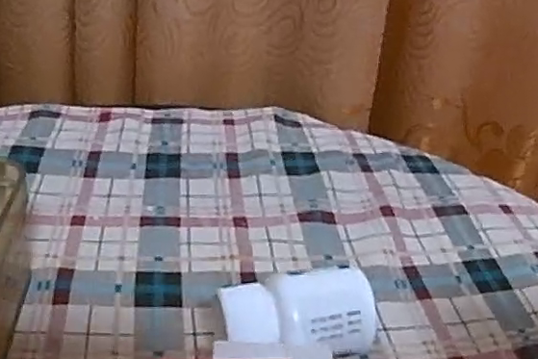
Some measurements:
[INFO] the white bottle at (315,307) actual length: 5.6 cm.
